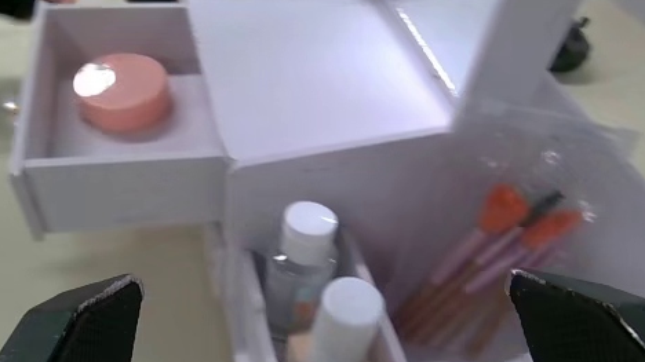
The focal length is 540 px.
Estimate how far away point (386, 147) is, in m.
0.254
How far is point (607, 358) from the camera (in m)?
0.074
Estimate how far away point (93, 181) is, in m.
0.250
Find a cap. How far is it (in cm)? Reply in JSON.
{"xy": [350, 313], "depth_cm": 20.1}
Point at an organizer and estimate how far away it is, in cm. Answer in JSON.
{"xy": [347, 90], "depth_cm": 28.5}
